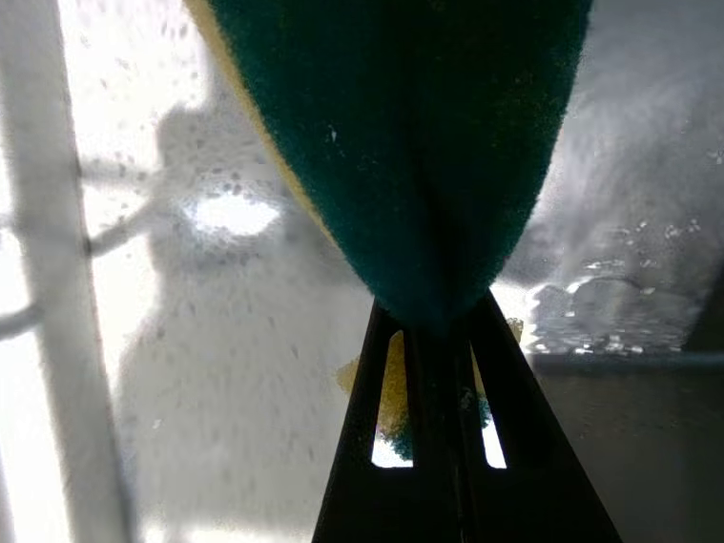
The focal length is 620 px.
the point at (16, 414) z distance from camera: 7.2 inches
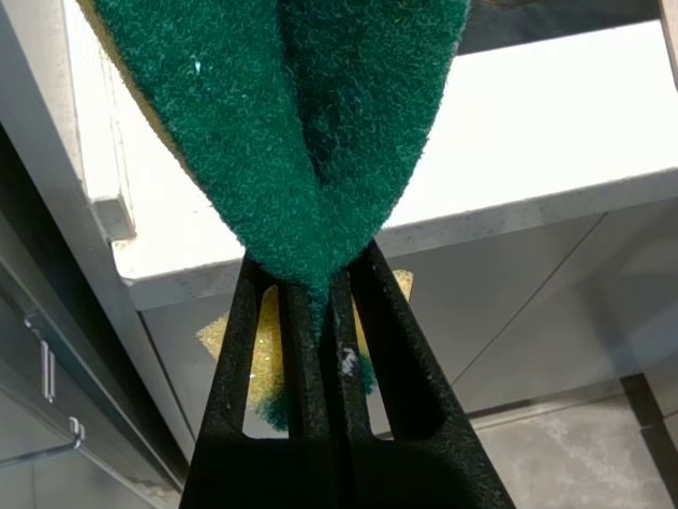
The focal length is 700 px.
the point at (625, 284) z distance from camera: 25.3 inches
